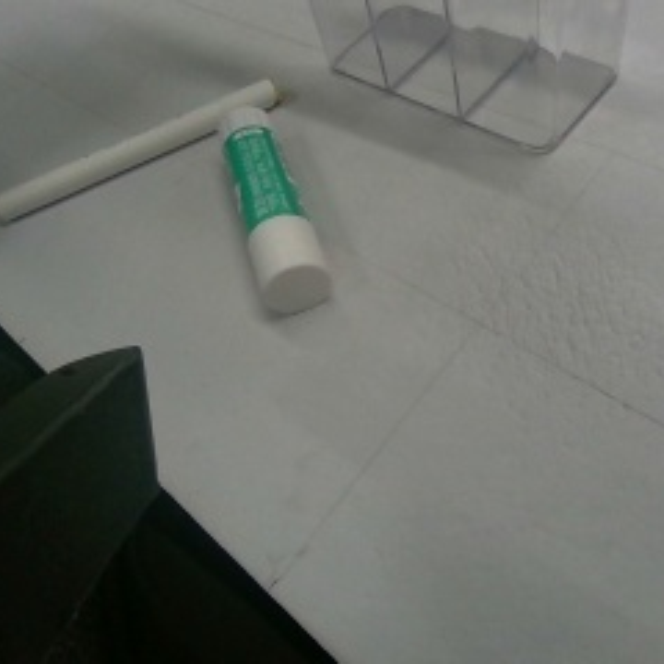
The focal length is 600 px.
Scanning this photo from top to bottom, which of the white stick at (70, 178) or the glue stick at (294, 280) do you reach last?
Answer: The glue stick.
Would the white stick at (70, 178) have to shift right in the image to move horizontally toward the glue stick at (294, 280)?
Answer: Yes.
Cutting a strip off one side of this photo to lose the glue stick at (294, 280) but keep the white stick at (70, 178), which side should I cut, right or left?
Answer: Right.
